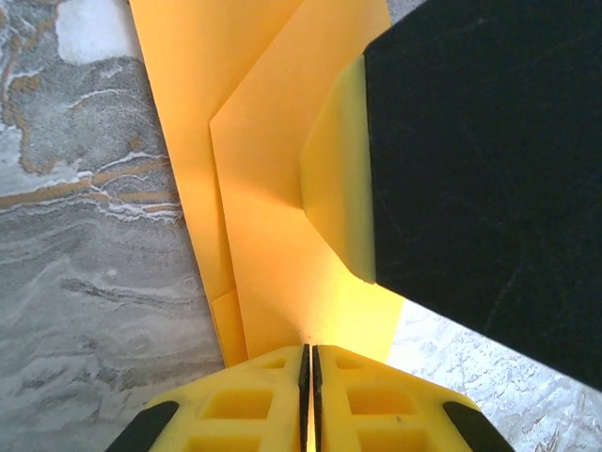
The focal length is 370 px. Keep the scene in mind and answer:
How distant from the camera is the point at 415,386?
69 mm

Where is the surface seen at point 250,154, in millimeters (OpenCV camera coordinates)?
(-14, -18, 93)

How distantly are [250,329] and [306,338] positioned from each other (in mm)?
18

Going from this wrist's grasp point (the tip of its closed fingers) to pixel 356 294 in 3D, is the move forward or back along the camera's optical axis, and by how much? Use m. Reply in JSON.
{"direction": "forward", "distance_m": 0.024}

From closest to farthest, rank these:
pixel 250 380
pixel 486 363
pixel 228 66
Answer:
pixel 250 380
pixel 228 66
pixel 486 363

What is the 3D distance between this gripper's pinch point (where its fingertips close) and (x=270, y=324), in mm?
15

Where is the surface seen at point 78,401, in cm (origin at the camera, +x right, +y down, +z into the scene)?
(-4.5, 3.5, 7.3)

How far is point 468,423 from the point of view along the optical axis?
0.057 meters

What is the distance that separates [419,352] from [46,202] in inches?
5.03

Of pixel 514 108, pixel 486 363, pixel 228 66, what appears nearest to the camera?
pixel 514 108

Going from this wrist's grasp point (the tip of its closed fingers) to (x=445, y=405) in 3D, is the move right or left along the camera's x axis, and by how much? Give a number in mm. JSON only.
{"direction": "right", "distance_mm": 22}

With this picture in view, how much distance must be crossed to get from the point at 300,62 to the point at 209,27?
1.13 inches

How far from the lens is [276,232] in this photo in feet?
0.317

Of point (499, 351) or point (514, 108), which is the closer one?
point (514, 108)

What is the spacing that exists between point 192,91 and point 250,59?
0.065 ft

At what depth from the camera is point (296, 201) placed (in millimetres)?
100

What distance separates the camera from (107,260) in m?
0.077

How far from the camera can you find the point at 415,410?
62 millimetres

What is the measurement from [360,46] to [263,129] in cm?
5.5

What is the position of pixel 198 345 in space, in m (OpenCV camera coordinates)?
(-0.026, 0.028, 0.088)

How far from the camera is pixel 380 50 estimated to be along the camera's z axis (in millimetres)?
55

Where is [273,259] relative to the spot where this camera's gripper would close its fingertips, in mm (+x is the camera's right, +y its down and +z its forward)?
(-10, -26, 4)

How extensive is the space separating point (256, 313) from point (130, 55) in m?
0.067

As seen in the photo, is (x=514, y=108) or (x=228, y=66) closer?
(x=514, y=108)

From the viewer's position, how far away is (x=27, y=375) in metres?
0.068

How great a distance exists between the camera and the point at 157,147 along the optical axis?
0.084 m

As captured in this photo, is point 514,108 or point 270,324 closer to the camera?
point 514,108
